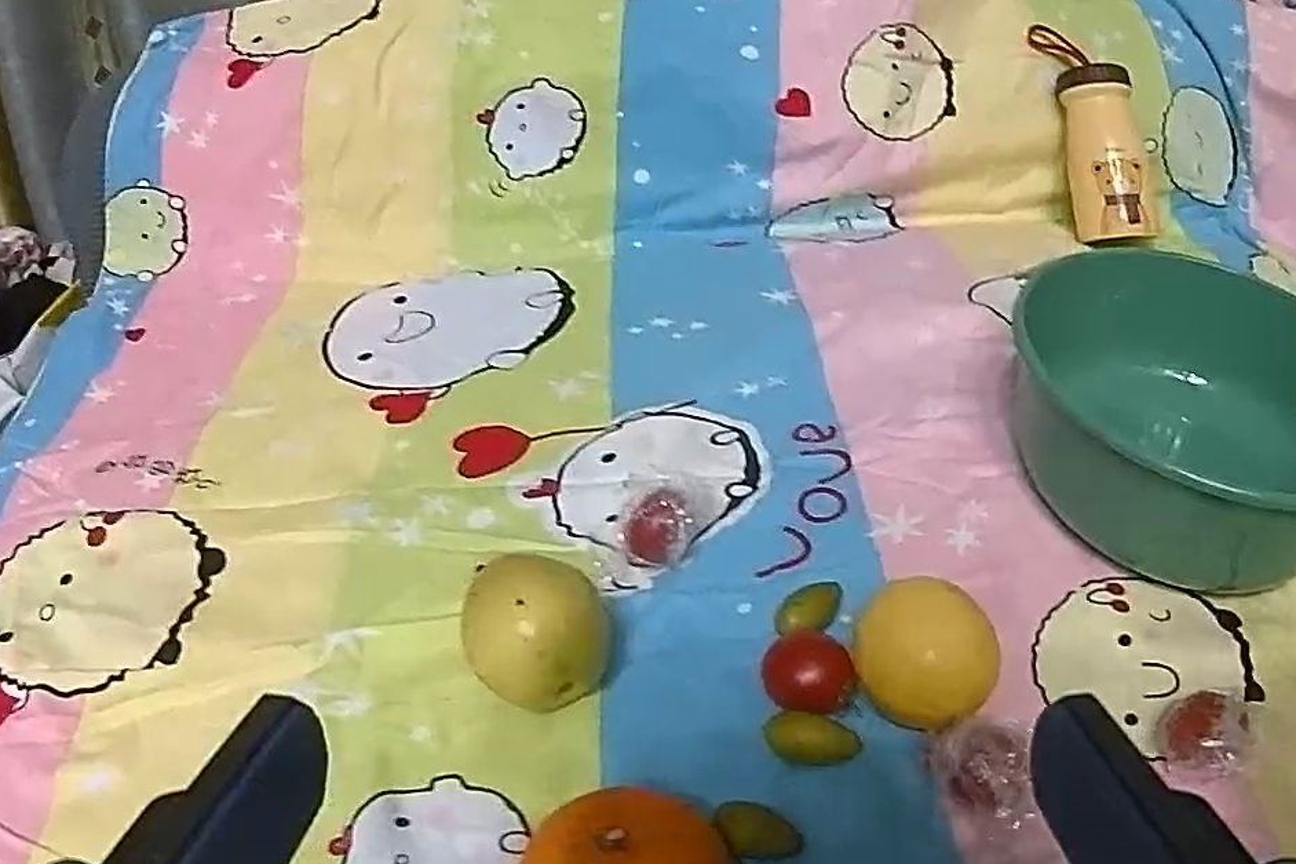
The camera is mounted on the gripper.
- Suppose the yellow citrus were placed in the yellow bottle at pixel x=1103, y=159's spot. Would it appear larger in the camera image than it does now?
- no
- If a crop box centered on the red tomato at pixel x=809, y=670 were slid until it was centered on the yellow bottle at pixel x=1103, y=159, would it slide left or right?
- right
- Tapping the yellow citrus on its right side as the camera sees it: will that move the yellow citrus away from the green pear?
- no
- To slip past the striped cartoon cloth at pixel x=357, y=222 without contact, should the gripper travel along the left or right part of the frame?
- right
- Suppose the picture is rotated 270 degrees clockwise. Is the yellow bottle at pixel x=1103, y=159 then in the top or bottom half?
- top
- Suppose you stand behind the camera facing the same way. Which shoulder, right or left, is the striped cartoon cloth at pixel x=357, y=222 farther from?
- right
